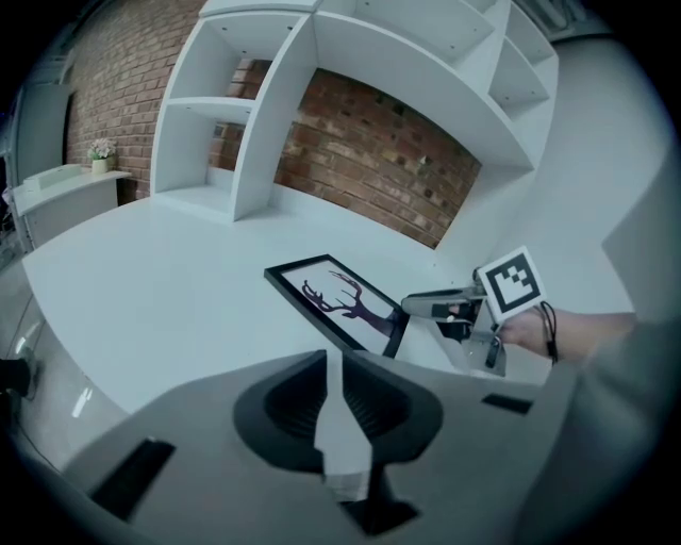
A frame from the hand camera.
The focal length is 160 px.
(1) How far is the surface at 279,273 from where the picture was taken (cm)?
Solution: 22.4 cm.
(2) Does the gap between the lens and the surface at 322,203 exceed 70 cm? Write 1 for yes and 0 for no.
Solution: 0
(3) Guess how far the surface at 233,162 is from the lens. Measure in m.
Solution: 0.483 m.
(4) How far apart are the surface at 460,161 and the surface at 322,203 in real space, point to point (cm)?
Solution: 62.3 cm.
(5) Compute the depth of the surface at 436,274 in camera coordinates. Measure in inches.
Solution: 23.4 in.
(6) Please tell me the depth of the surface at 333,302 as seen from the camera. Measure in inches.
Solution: 8.7 in.
